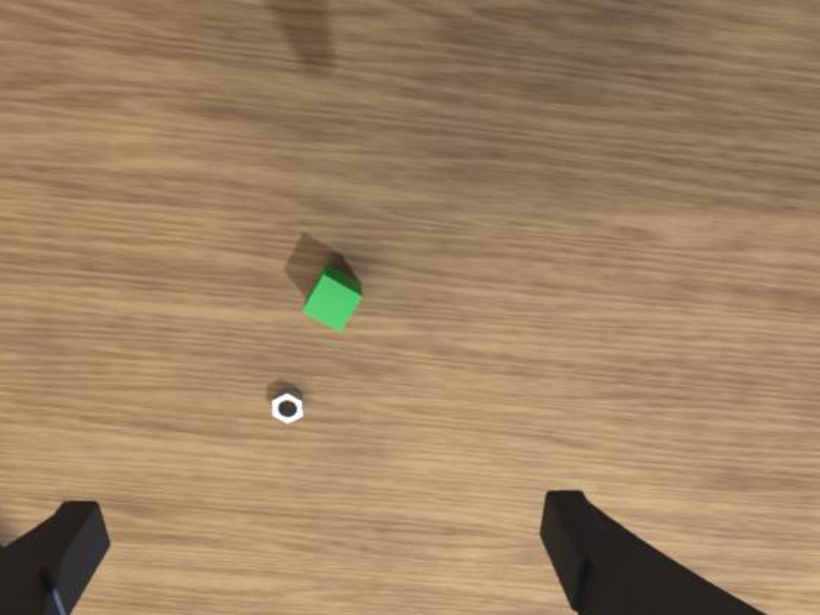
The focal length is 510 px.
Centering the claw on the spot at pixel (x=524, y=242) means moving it 75 mm to the right and 34 mm up.
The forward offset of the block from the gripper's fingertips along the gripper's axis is 101 mm.
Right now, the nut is 123 mm from the gripper tips.
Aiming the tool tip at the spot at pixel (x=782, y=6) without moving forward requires 154 mm to the right and 115 mm up.
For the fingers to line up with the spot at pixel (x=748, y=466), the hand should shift 199 mm to the right.
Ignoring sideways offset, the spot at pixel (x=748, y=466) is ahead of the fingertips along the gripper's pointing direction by 118 mm.
